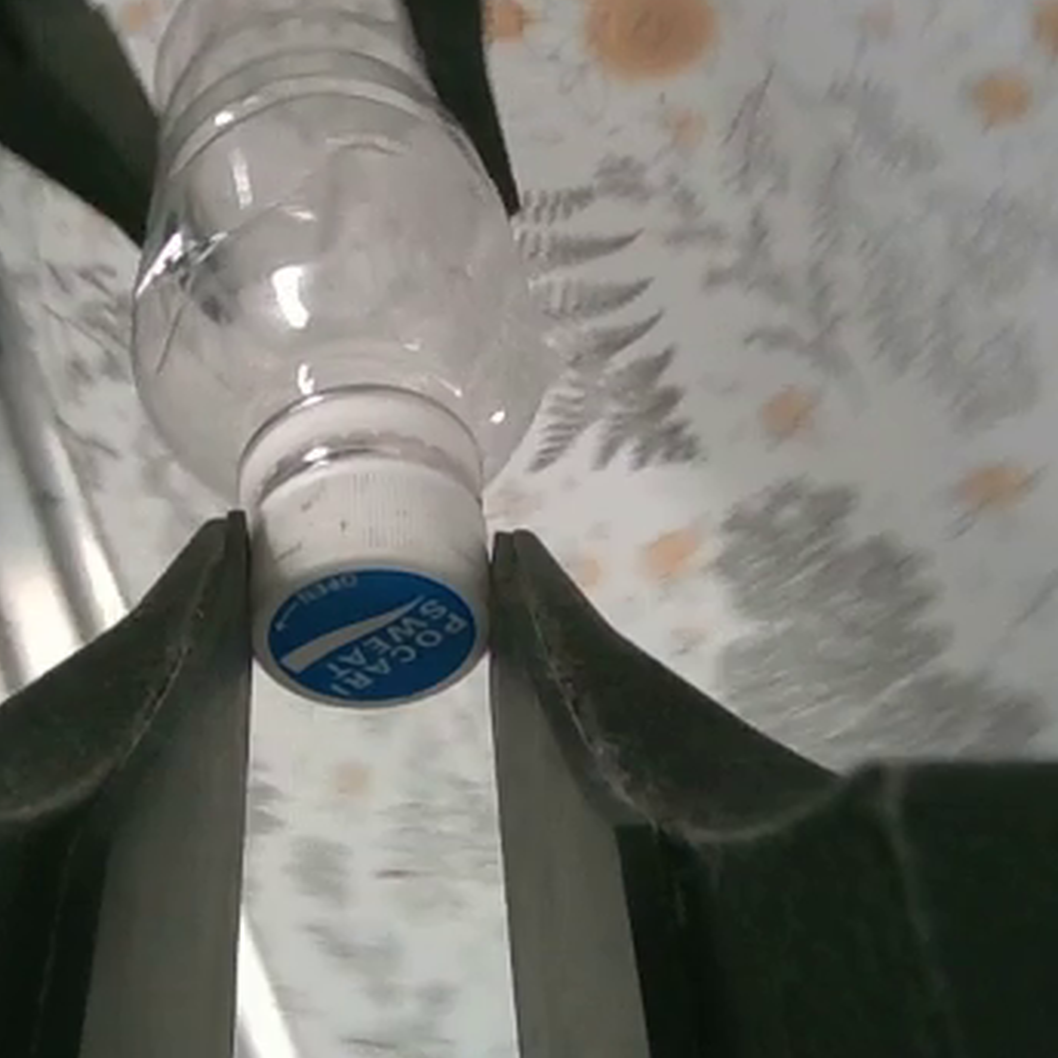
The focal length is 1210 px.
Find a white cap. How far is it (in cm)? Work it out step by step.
Pixel: (370, 539)
Edges: (357, 392), (377, 705)
Size in pixels = √((377 − 357)² + (705 − 392)²) = 314 px
Physical size ≈ 3.8 cm
Depth = focal length × physical size ÷ size in pixels = 1210 × 3.8 ÷ 314 = 14.6 cm
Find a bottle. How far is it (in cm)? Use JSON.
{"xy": [342, 355], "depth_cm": 16.2}
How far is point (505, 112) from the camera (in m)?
0.438
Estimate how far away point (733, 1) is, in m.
0.435
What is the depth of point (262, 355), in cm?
16.5
